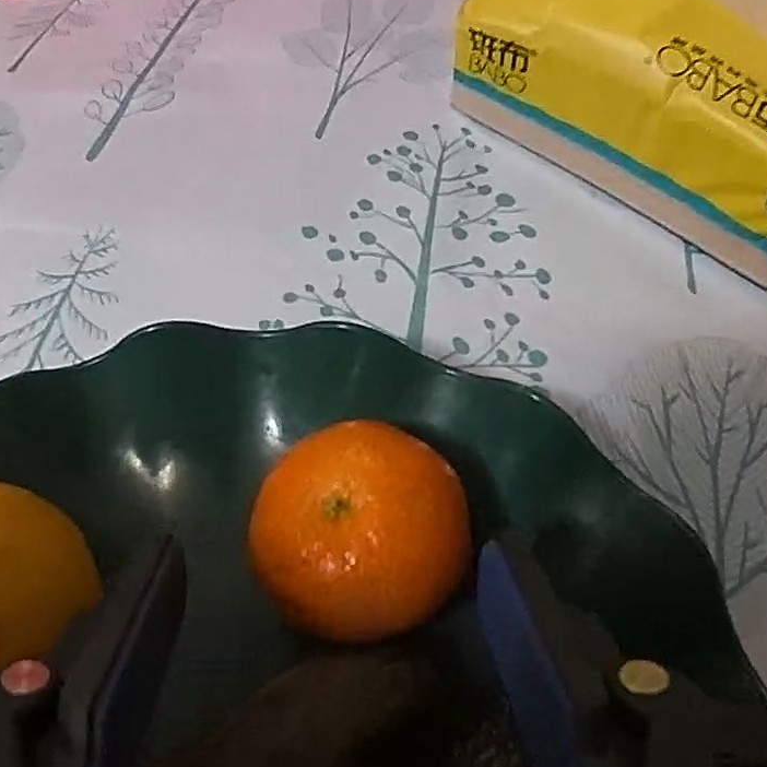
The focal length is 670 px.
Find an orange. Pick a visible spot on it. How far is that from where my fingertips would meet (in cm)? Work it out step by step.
Where the fingertips would meet: at (337, 556), depth ≈ 12.9 cm
Orange: at (362, 516), depth ≈ 12.1 cm
Forward = object depth - fingertip depth = 12.1 - 12.9 = -0.8 cm
Right of the fingertips ≈ 0.5 cm
Down from the fingertips ≈ -1.0 cm
Total distance = √(forward² + right² + down²) = √((-0.8)² + 0.5² + (-1.0)²) = 1.4 cm
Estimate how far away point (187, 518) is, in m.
0.158
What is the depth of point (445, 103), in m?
0.235
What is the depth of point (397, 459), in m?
0.126
